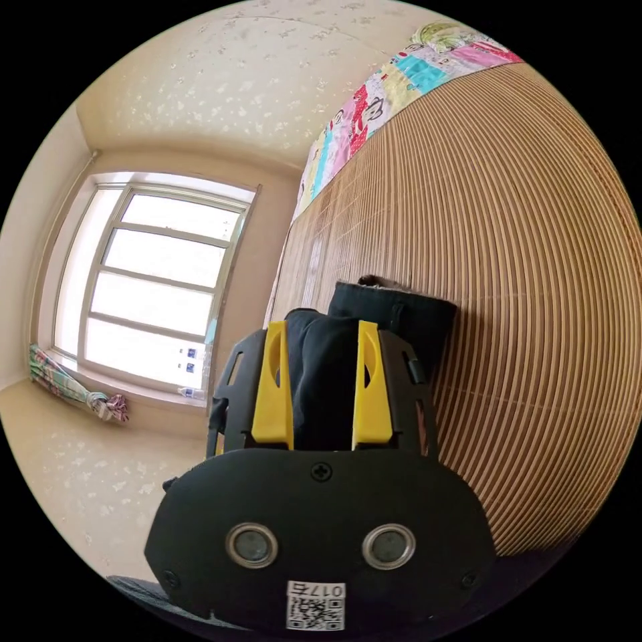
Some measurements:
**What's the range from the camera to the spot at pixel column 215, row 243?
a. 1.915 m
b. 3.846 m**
a

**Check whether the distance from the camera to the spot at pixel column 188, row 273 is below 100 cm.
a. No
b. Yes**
a

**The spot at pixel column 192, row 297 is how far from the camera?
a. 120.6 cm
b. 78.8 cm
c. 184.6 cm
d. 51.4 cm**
c

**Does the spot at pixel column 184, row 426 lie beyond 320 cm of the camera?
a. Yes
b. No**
b

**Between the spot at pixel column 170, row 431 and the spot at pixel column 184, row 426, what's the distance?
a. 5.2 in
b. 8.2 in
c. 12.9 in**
b

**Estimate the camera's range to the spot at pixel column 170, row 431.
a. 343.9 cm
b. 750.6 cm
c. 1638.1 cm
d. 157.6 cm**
d

